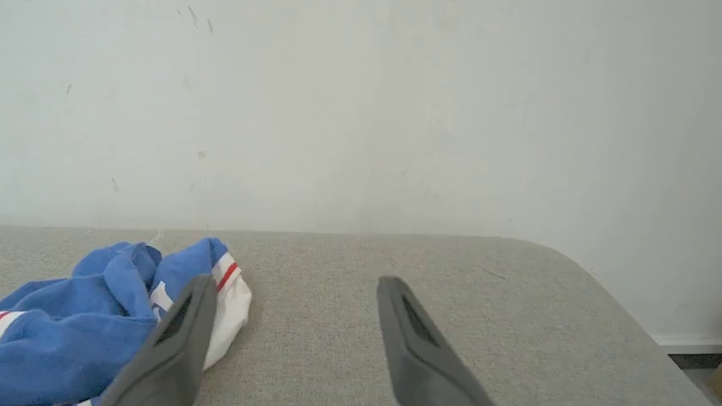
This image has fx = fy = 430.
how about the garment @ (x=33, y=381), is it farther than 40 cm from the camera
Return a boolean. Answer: False
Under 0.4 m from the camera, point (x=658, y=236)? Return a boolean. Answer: False
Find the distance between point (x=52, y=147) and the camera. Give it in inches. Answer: 19.8 in
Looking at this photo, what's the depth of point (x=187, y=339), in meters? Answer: 0.082 m
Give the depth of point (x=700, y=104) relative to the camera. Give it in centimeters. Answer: 57.7 cm
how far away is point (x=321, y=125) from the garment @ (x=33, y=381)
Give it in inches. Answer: 16.7 in
